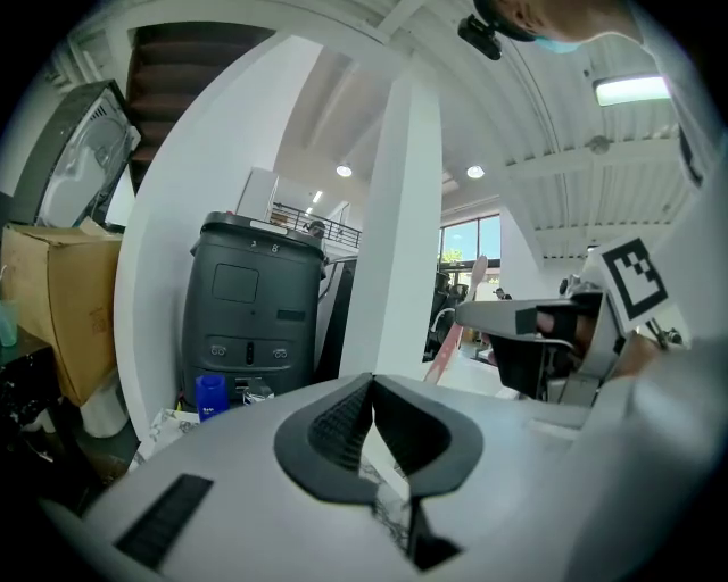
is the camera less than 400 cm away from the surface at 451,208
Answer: No
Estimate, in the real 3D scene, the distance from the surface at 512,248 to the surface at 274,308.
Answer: 615 cm
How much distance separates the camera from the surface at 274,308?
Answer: 61 cm
